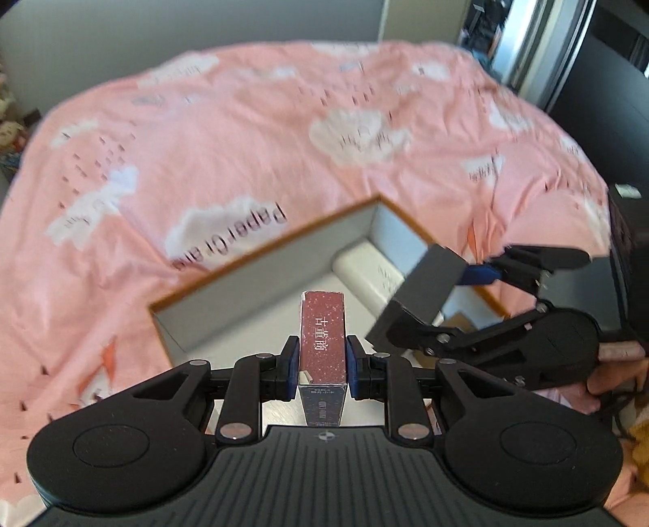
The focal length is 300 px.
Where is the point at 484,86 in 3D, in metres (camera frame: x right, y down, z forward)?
(0.528, -0.607, 0.768)

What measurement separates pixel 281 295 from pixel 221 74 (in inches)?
28.47

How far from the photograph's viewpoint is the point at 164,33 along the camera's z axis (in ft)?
3.639

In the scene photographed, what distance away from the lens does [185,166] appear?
0.398 meters

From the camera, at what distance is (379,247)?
41.9 cm

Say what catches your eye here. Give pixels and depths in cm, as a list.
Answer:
- dark grey textured box [426, 292]: 18.4 cm
- pink cloud-print bedspread [243, 142]: 42.0 cm
- open orange box [264, 247]: 30.3 cm
- slim red carton [323, 337]: 13.2 cm

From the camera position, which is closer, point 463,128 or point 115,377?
point 115,377

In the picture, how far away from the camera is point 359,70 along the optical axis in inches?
28.97

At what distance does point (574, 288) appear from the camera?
0.418ft

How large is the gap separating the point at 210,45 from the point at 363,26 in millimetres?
1012

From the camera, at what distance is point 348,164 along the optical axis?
0.519 m

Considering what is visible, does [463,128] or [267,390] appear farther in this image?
[463,128]

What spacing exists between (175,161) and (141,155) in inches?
3.56

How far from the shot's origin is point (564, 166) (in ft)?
1.642

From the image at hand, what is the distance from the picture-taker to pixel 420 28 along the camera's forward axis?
1.604 m

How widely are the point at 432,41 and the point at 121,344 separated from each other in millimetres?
2575

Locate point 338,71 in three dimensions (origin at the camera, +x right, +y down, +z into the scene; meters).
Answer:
(0.038, -0.569, 0.739)

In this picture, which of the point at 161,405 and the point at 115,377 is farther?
the point at 115,377
